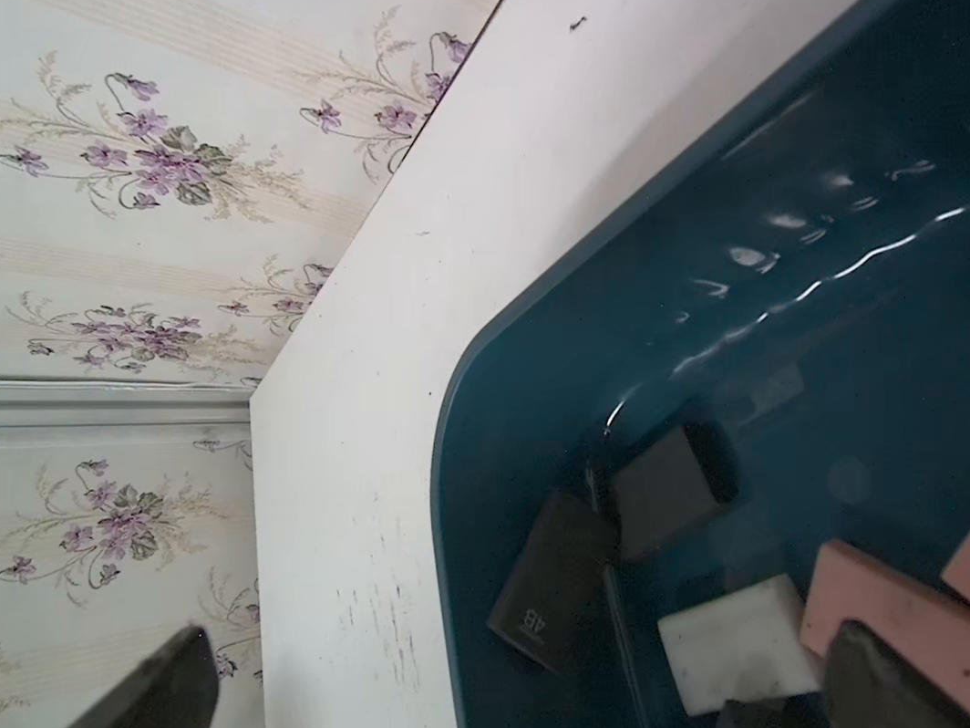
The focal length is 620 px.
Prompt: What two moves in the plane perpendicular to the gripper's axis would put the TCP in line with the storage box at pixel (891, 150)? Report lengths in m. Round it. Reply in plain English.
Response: To center the storage box at pixel (891, 150) on the tool axis, the gripper moves 0.08 meters to the right and 0.06 meters up.

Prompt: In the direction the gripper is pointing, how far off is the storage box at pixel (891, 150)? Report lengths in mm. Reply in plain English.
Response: Only counting the approach direction, the storage box at pixel (891, 150) is forward of the fingertip plane by 71 millimeters.

